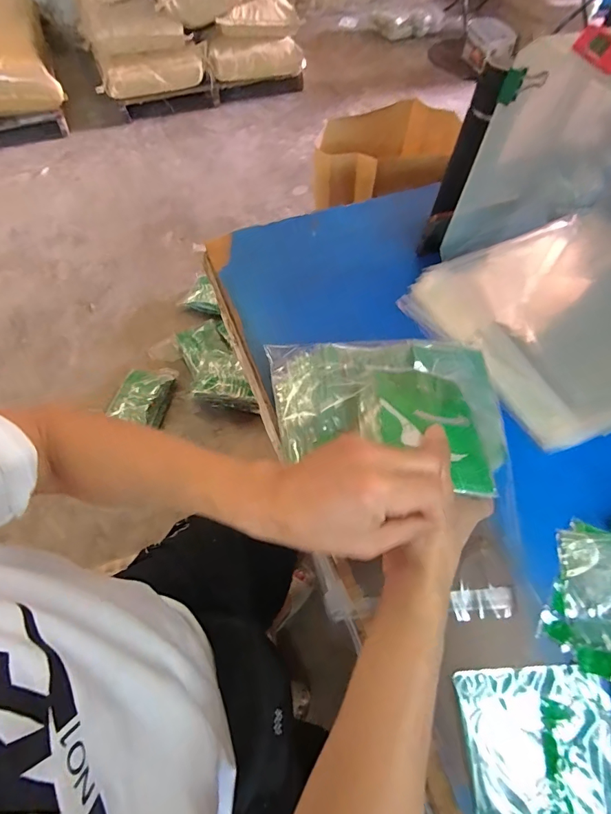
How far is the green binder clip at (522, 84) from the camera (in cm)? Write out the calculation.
Edges: (496, 101), (548, 72)
Real size ≈ 6.7 cm
Size in pixels = √((548 − 496)² + (101 − 72)²) = 60 px
Focal length ≈ 390 px
Distance from the camera = focal length × real size ÷ size in pixels = 390 × 6.7 ÷ 60 = 43.5 cm
